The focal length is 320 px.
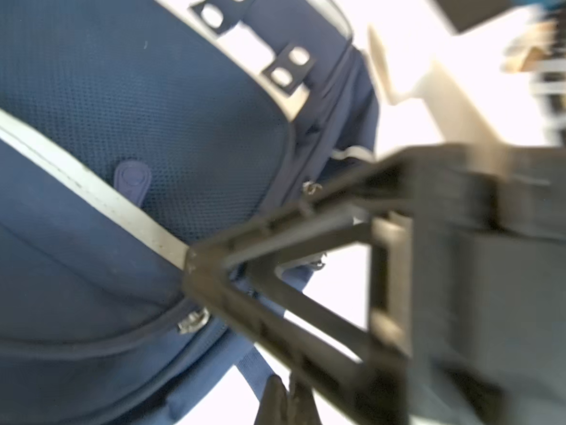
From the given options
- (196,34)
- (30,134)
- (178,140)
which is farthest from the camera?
(196,34)

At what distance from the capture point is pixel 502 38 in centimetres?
11.8

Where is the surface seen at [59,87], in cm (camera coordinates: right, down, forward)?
(-9.6, -5.0, 13.9)

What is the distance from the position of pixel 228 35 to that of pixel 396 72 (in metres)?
0.162

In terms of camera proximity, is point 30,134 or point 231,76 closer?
point 30,134

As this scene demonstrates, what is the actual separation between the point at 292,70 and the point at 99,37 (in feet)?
0.442

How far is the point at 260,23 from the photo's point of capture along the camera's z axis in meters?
0.249

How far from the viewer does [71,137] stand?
5.39 inches

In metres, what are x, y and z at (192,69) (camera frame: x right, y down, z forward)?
(-0.050, -0.075, 0.181)

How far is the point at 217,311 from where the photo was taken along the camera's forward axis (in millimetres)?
109

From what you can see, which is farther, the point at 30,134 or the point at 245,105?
the point at 245,105

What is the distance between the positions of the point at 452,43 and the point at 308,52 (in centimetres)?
15.8

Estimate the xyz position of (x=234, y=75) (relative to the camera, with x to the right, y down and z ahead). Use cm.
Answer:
(-2.9, -7.8, 19.6)

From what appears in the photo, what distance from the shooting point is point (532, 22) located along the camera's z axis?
0.390 ft

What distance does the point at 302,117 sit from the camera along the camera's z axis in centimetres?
23.5

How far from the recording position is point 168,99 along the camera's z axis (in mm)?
168

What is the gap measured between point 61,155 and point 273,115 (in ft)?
0.393

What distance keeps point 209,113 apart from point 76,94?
0.063 metres

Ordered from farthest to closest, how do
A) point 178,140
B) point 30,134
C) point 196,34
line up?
point 196,34
point 178,140
point 30,134

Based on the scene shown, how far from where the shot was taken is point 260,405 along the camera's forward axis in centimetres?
8.0

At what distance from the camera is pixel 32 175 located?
0.119 m

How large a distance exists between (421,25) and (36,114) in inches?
6.11

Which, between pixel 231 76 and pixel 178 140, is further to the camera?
pixel 231 76
